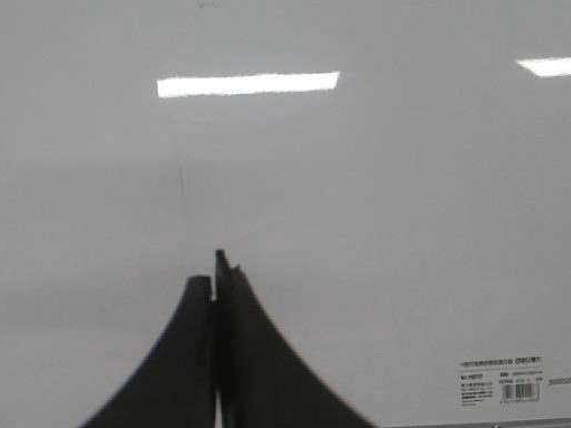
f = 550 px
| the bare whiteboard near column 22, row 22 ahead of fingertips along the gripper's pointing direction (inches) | 8 |
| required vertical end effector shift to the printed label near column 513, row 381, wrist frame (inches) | down by 6 |
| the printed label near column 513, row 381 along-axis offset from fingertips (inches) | 6 |
